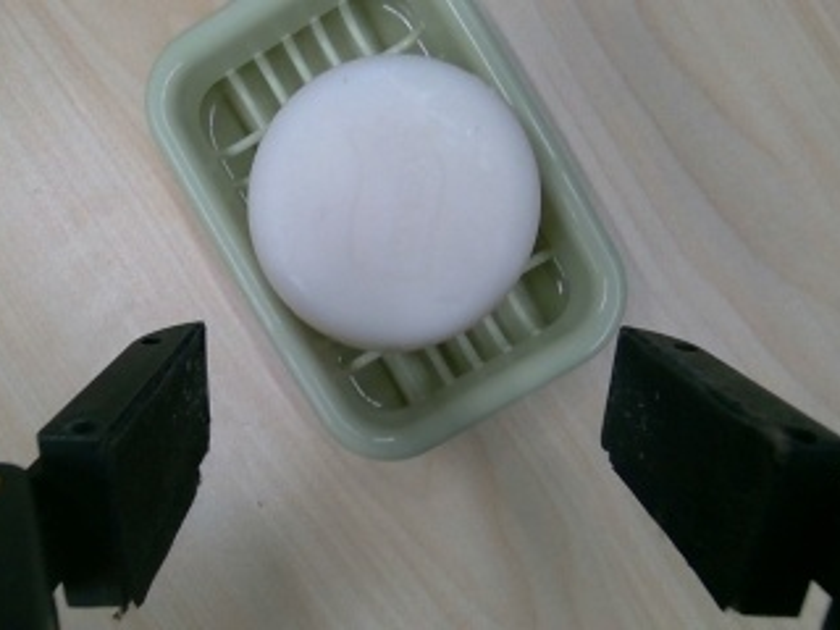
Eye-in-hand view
The physical width of the soap comes out to 64 millimetres.
Of the dish and the soap, the one farther from the camera is the dish.
